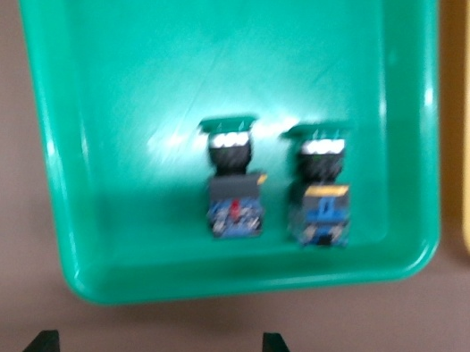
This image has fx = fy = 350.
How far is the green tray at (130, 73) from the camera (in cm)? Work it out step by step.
Real size ~ 25.2 cm
Edge pixels: (44, 151), (437, 151)
Size in the image = 437 - 44 = 393 px
Depth = focal length * real size / size in the image = 350 * 25.2 / 393 = 22.4 cm
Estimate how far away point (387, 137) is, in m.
0.234
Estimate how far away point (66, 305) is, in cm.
27.1
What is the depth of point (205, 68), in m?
0.238
